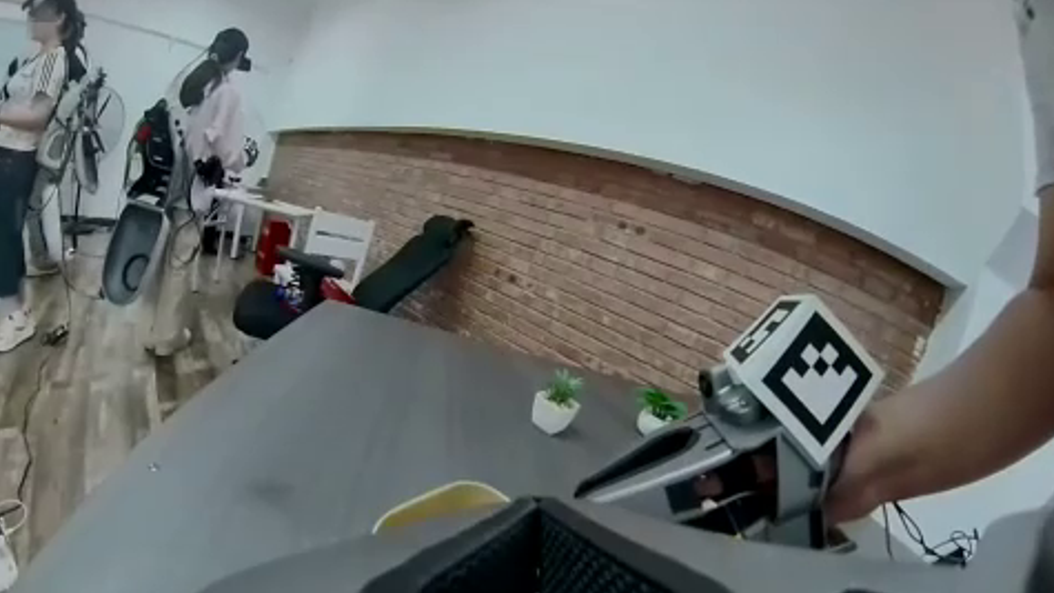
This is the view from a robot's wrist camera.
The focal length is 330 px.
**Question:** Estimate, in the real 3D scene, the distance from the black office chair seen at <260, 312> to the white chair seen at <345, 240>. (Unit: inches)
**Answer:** 31.5 inches

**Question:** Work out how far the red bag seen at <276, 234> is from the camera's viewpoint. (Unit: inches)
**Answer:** 103.2 inches

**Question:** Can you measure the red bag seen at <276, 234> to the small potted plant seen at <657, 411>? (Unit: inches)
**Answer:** 136.2 inches

